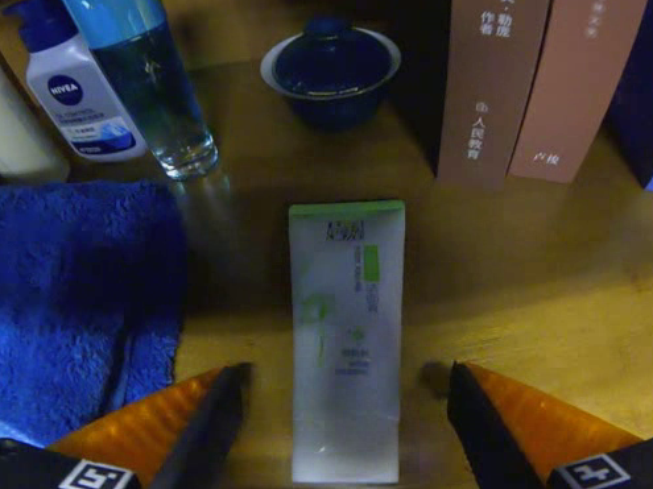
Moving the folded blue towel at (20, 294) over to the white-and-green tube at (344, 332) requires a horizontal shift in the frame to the right.
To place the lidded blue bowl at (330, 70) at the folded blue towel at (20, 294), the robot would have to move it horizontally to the left in the image.
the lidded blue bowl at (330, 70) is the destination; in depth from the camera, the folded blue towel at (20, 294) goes farther
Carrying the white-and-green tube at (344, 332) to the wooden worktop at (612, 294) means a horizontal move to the right in the frame.
